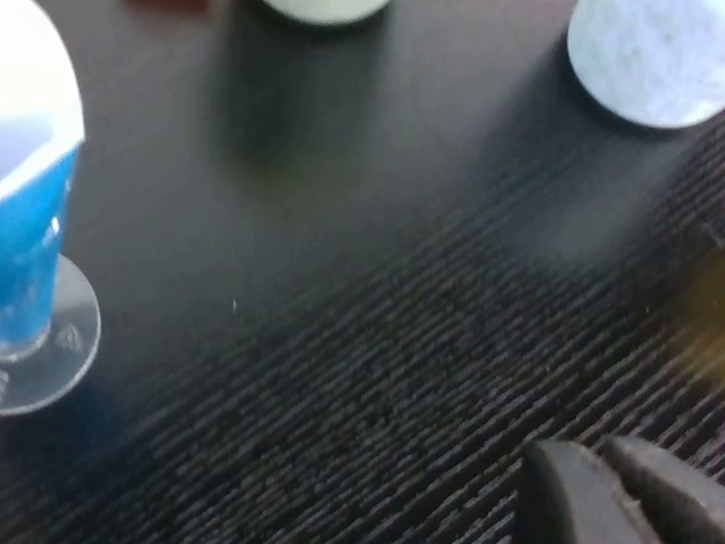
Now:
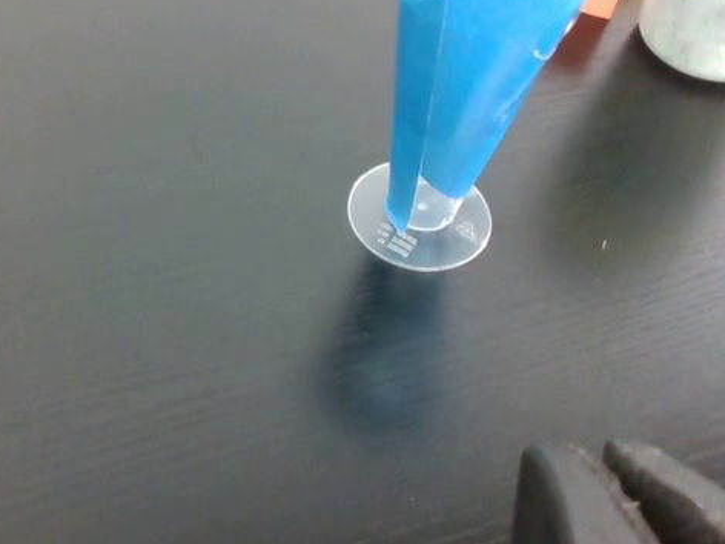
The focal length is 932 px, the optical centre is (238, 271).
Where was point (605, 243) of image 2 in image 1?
[233, 296]
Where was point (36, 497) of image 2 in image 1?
out of view
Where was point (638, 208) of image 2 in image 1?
[264, 232]
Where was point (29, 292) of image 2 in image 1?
out of view
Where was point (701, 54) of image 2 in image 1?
out of view
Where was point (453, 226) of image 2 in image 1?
[52, 339]
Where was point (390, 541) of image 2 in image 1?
out of view
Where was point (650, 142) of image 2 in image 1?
[267, 127]
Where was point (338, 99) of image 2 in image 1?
out of view
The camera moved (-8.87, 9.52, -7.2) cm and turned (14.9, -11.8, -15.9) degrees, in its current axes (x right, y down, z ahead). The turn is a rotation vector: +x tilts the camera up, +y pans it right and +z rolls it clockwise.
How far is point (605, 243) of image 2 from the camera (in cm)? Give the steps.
Same point in image 1: (233, 296)
Lens distortion: small
With the camera's turn undone = (233, 296) rotated by (-14.9, 11.8, 15.9) degrees = (388, 572)
Shift in y = 572 − 243 = 329 px
Pixels from centre = 572 − 271 = 301 px
Depth = (focal length × move down − pixels from centre × move ahead) ÷ shift = (932 × 9.52 − 301 × (-7.2)) ÷ 329 = (8872.64 − (-2167.2)) ÷ 329 = 11039.84 ÷ 329 = 33.6 cm
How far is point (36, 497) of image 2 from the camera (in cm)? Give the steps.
Same point in image 1: out of view, so can't triangulate
Depth by eye ≈ 27.1 cm
